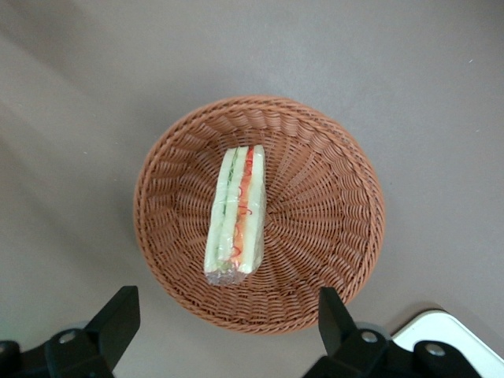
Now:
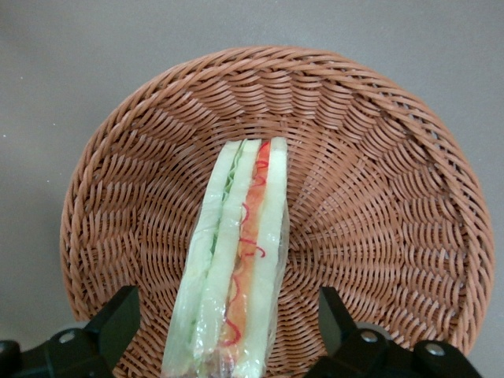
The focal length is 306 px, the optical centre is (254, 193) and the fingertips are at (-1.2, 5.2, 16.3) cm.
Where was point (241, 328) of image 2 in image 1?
[241, 249]
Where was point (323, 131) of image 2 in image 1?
[287, 138]
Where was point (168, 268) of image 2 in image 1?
[197, 229]
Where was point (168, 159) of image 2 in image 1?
[192, 161]
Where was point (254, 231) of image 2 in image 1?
[246, 201]
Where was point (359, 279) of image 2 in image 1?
[316, 228]
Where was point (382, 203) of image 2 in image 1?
[326, 180]
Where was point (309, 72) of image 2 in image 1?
[272, 109]
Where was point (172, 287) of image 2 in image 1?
[200, 241]
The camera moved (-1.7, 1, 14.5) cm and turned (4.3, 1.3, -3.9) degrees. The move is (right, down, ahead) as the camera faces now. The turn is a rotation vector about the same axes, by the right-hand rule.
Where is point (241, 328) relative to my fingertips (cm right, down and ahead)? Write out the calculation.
Match in image 1: (241, 249)
Lens distortion: small
Corrected for the turn = (241, 249) rotated by (-4.3, -1.3, 3.9) degrees = (229, 272)
Disparity in y = 272 - 328 = -56 px
Pixels from centre = 272 - 193 = 79 px
Depth = (focal length * move down - pixels from centre * move ahead) / disparity = (306 * 1 - 79 * 14.5) / (-56) = (306 - 1145.5) / (-56) = -839.5 / (-56) = 15.0 cm
Right of the camera = (x - centre x) * depth / focal length = (241 - 254) * 15.0 / 306 = -0.6 cm
Down from the camera = (y - centre y) * depth / focal length = (328 - 193) * 15.0 / 306 = 6.6 cm
From the fingertips = (right, down, depth) - fingertips = (-0.6, 6.6, 15.0) - (-1.2, 5.2, 16.3) = (0.6, 1.4, -1.3) cm
Would the fingertips close on that exact spot? maybe
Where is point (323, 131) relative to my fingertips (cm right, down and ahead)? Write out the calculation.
Match in image 1: (287, 138)
Lens distortion: small
Corrected for the turn = (287, 138) rotated by (-4.3, -1.3, 3.9) degrees = (283, 164)
Disparity in x = 283 - 323 = -40 px
Pixels from centre = 283 - 254 = 29 px
Depth = (focal length * move right - pixels from centre * move ahead) / disparity = (306 * (-1.7) - 29 * 14.5) / (-40) = (-520.2 - 420.5) / (-40) = -940.7 / (-40) = 23.5 cm
Right of the camera = (x - centre x) * depth / focal length = (323 - 254) * 23.5 / 306 = 5.3 cm
Down from the camera = (y - centre y) * depth / focal length = (131 - 193) * 23.5 / 306 = -4.8 cm
From the fingertips = (right, down, depth) - fingertips = (5.3, -4.8, 23.5) - (-1.2, 5.2, 16.3) = (6.5, -10.0, 7.2) cm
Would the fingertips close on that exact spot? no
